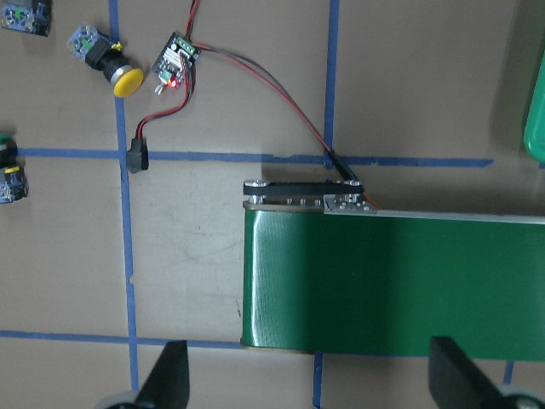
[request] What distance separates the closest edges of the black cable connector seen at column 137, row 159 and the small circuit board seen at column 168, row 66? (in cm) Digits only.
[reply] 5.2
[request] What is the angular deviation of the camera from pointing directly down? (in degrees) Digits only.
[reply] 12
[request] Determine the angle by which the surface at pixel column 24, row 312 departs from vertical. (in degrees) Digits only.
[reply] 90
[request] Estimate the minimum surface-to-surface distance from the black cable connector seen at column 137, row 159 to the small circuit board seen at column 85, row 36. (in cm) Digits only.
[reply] 9.2
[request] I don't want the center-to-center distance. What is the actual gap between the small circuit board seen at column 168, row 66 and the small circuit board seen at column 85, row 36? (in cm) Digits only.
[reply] 4.6
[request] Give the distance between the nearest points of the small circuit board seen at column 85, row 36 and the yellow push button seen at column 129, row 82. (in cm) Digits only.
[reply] 3.7
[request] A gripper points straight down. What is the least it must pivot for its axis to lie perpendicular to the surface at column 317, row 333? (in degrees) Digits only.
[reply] 1
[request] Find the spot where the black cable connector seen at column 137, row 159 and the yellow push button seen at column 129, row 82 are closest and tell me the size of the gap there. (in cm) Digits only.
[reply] 4.5
